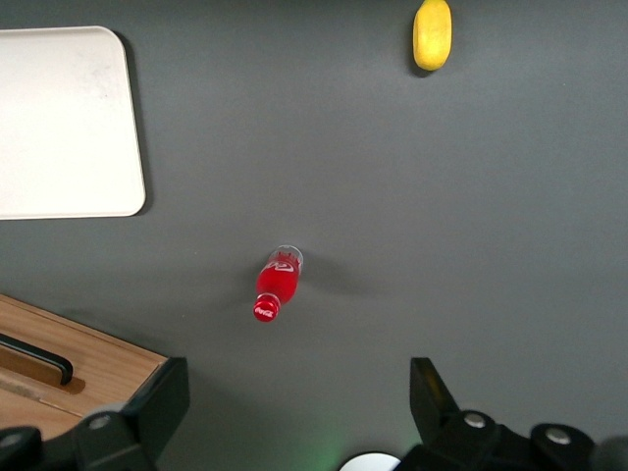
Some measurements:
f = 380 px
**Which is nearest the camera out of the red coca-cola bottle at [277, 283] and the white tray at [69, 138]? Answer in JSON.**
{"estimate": "red coca-cola bottle"}

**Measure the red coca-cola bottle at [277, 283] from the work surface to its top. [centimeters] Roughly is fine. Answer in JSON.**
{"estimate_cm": 18}

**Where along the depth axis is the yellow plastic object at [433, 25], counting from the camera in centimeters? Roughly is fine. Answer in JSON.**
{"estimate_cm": 47}

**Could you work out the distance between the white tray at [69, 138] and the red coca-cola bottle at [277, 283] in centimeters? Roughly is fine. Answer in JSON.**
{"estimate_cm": 40}

